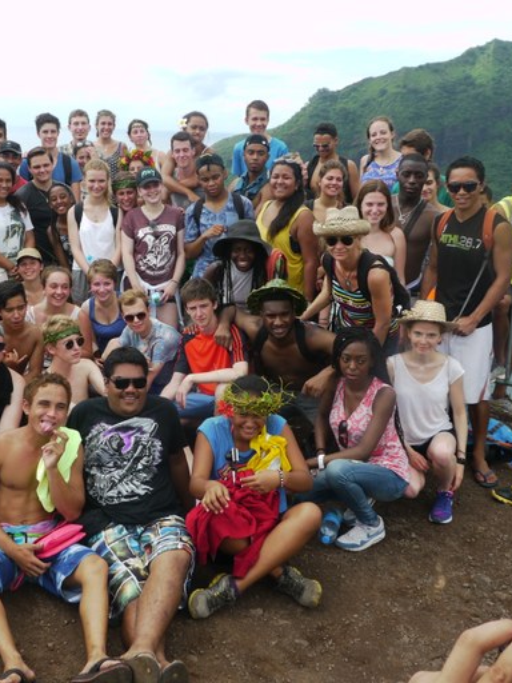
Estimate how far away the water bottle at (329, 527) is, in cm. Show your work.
Edges: (334, 509), (326, 545)
True span ≈ 25.5 cm
Apparent span = √((334 − 326)² + (545 − 509)²) = 37 px
Focal length ≈ 710 px
Distance = focal length × true span ÷ apparent span = 710 × 25.5 ÷ 37 = 489.3 cm
